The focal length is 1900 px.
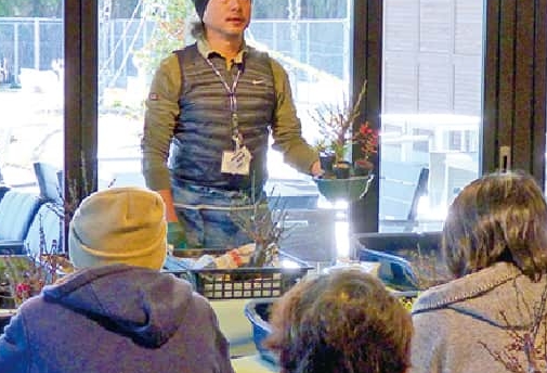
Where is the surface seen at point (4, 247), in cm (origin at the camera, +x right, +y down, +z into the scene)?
(-108, 25, 762)

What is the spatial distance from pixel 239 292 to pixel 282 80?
1.40m

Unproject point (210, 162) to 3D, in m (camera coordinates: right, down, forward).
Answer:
(-0.22, -0.09, 6.69)

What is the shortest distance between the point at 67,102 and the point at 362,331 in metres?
4.76

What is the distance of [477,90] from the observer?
8.61 m

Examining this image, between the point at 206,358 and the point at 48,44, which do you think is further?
the point at 48,44

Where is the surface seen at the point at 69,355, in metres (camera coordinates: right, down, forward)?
(-0.40, 0.33, 3.74)

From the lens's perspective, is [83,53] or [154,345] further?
[83,53]

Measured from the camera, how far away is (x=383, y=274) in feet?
20.3

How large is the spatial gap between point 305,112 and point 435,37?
86 cm

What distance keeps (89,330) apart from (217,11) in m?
2.96

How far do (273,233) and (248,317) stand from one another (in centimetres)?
88

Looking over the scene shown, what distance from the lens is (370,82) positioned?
26.8ft

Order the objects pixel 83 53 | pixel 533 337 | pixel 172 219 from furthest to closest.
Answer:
1. pixel 83 53
2. pixel 172 219
3. pixel 533 337

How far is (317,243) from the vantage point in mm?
7833

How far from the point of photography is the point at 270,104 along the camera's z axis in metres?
6.86

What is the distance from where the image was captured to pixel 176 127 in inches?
266

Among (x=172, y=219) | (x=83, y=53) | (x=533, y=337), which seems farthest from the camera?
(x=83, y=53)

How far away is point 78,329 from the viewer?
375 centimetres

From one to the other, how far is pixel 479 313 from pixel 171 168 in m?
3.07

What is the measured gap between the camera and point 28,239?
24.9 ft

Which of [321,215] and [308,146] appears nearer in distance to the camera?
[308,146]

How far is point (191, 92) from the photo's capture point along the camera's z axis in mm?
6677
